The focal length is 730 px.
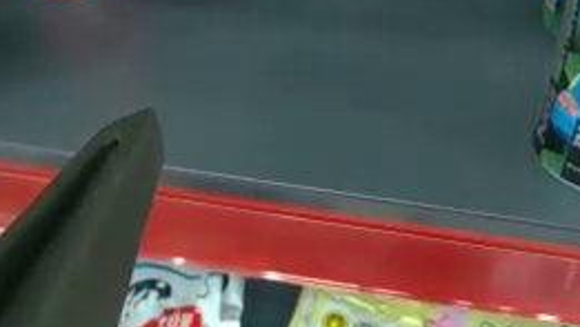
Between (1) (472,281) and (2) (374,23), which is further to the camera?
(2) (374,23)

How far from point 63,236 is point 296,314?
0.685m

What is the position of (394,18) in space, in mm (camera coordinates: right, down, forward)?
(66, -90, 453)

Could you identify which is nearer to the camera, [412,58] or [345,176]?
[345,176]

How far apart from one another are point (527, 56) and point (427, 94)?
70mm

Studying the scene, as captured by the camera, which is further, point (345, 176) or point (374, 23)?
point (374, 23)

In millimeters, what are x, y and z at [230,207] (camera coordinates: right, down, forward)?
(-27, 21, 358)

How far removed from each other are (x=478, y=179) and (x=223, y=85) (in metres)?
0.151

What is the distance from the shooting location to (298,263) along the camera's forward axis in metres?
0.359

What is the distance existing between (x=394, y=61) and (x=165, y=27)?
14.2 centimetres

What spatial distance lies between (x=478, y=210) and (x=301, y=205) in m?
0.084

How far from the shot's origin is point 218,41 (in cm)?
44.5

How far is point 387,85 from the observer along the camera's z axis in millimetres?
407

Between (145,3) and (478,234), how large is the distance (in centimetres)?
26.5

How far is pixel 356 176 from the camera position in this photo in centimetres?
35.9

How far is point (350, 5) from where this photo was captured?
466 millimetres

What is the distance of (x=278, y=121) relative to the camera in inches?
15.44

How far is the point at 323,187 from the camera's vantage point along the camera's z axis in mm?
355

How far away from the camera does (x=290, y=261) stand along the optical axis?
36.0 centimetres

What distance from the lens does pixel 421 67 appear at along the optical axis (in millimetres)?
417

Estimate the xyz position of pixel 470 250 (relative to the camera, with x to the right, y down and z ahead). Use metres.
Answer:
(0.084, 0.040, 0.334)
